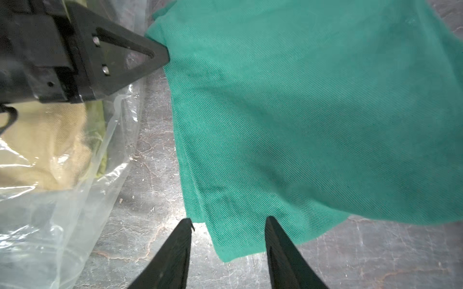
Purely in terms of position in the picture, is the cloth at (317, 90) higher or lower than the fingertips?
higher

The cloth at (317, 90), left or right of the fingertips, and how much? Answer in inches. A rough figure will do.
right: 3

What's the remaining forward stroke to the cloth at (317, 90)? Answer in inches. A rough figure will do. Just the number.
4

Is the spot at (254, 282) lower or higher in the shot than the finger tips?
lower

